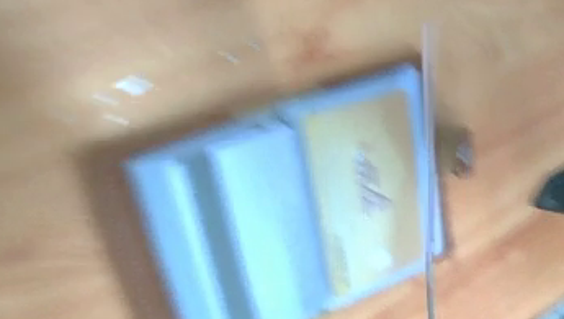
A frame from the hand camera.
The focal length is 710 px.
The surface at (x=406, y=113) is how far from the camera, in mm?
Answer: 320 mm.
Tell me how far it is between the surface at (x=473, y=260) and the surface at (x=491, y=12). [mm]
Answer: 131 mm.
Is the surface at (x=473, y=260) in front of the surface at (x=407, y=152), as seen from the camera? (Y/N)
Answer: N.
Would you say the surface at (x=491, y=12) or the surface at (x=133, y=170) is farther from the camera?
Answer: The surface at (x=491, y=12).
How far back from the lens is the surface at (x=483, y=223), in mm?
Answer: 374 mm.
